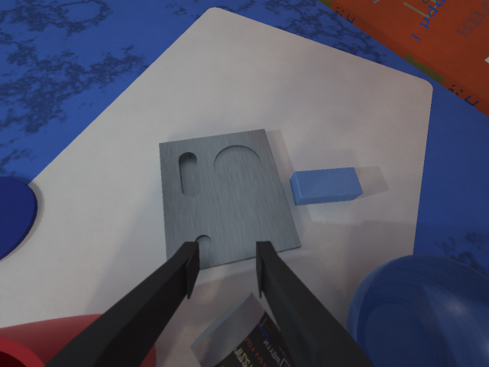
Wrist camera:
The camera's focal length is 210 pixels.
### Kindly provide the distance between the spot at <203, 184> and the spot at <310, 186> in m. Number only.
0.105

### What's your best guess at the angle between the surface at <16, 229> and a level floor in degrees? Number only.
0

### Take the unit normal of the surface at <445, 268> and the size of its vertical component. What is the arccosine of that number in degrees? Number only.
75

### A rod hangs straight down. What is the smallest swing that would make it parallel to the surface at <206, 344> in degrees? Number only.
59

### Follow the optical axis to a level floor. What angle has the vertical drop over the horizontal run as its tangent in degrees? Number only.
65

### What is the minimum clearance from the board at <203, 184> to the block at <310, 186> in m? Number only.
0.010

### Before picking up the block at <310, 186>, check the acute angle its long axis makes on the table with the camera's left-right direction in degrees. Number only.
7

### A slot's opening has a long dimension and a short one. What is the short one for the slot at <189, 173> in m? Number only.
0.019

